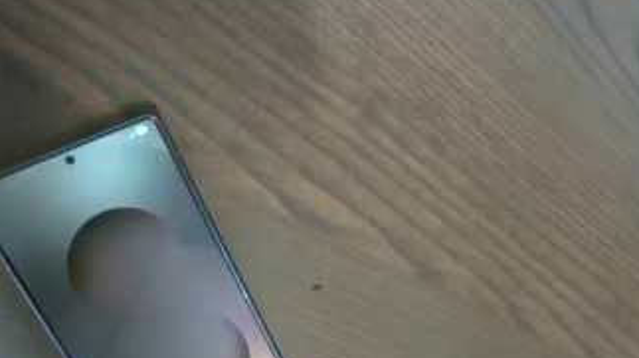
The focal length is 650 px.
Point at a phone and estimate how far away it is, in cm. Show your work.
Location: (95, 220)
Endpoints: (65, 356), (229, 253)
Apparent span = √((229 - 65)² + (356 - 253)²) = 194 px
Physical span ≈ 7.8 cm
Depth = focal length × physical span / apparent span = 650 × 7.8 / 194 = 26.1 cm
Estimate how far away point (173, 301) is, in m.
0.278
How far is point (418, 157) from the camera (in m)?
0.368
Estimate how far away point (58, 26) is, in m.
0.253
